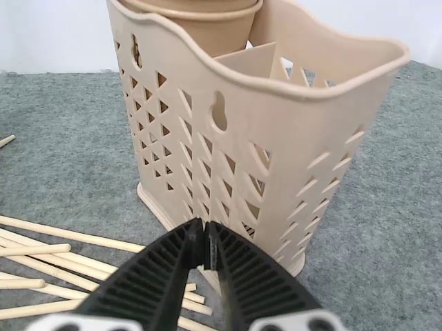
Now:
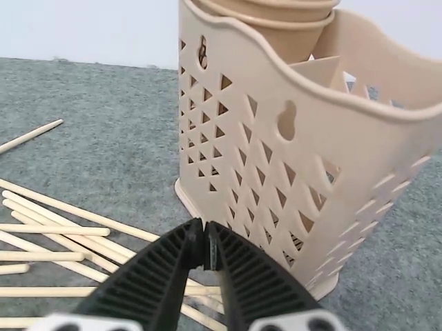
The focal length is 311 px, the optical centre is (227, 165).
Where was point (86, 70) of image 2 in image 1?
[37, 81]
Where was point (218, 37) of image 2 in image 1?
[146, 34]
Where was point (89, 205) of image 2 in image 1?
[49, 220]
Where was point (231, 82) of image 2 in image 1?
[165, 78]
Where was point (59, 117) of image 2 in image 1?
[11, 133]
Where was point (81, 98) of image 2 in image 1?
[34, 110]
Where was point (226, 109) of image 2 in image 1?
[167, 107]
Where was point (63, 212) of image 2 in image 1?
[22, 229]
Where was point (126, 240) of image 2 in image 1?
[89, 250]
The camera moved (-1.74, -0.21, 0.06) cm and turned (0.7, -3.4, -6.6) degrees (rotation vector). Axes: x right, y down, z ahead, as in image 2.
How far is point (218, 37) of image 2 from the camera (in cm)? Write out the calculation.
Same point in image 1: (146, 34)
Lens distortion: small
With the camera's turn undone = (146, 34) rotated by (-0.7, 3.4, 6.6) degrees = (181, 33)
Disparity in x = 181 - 218 = -37 px
Pixels from centre = 181 - 227 = -46 px
Depth = (focal length × move right - pixels from centre × move ahead) / disparity = (311 × (-1.74) - (-46) × 0.06) / (-37) = (-541.14 - (-2.76)) / (-37) = -538.38 / (-37) = 14.6 cm
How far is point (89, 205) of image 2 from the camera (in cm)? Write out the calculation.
Same point in image 1: (49, 220)
Lens distortion: small
With the camera's turn undone = (49, 220) rotated by (-0.7, 3.4, 6.6) degrees = (67, 203)
Disparity in x = 67 - 89 = -22 px
Pixels from centre = 67 - 227 = -160 px
Depth = (focal length × move right - pixels from centre × move ahead) / disparity = (311 × (-1.74) - (-160) × 0.06) / (-22) = (-541.14 - (-9.6)) / (-22) = -531.54 / (-22) = 24.2 cm
